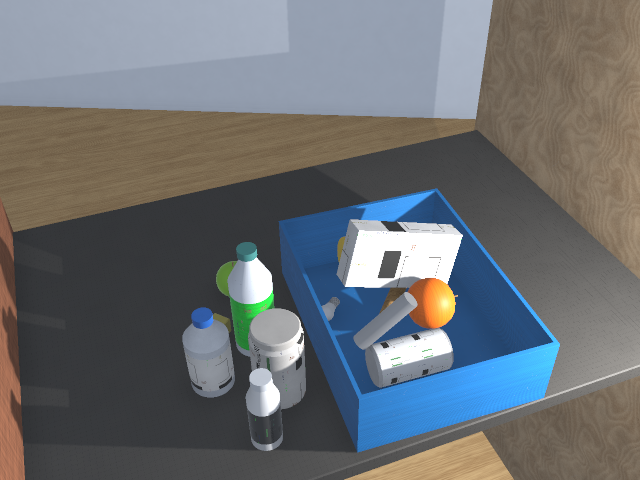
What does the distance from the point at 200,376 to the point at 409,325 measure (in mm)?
359

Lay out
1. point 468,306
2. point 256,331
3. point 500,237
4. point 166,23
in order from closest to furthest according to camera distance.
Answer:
point 256,331 < point 468,306 < point 500,237 < point 166,23

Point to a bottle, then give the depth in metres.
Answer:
(248, 292), 1.027 metres

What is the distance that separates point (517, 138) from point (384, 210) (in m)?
0.44

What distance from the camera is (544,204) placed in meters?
1.42

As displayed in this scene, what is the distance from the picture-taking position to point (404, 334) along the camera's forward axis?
1146 millimetres

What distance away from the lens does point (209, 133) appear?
3.38 meters

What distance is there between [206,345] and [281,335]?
116mm

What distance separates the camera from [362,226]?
3.420 ft

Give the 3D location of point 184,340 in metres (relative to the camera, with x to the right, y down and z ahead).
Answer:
(-0.197, 0.146, 1.007)

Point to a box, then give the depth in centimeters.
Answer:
(396, 253), 106.8 centimeters

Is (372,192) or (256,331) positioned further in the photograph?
(372,192)

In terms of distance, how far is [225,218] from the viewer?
140.2 centimetres

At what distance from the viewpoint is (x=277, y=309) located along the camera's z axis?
1.00 m

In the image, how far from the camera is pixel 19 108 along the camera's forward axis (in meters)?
3.60

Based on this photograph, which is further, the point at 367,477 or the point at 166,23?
the point at 166,23

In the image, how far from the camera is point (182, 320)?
118.3cm

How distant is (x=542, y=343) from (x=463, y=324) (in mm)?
178

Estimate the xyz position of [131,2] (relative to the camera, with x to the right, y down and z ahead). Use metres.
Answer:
(-0.875, -1.103, 3.213)
